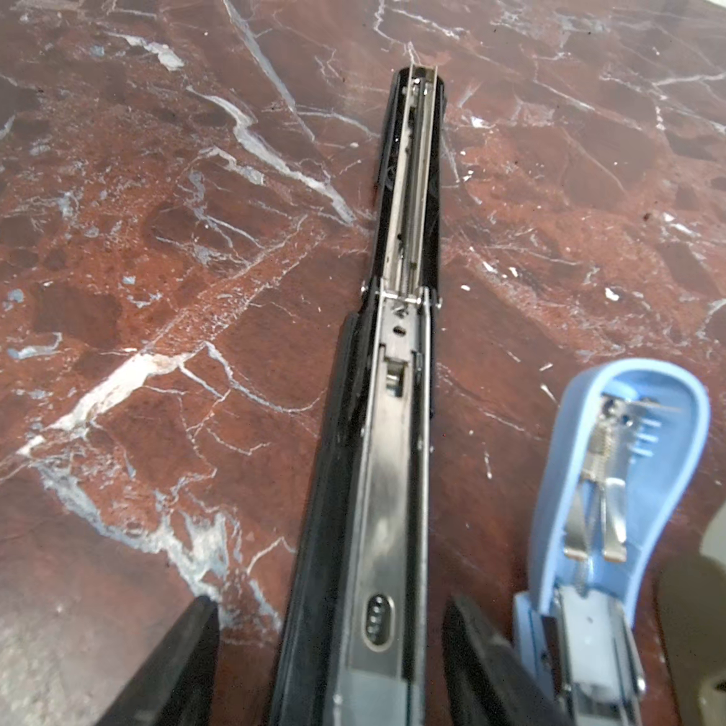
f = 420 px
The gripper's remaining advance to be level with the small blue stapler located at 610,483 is two centimetres.
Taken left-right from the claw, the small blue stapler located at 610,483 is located seven centimetres to the right.
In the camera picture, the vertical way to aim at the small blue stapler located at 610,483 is up.
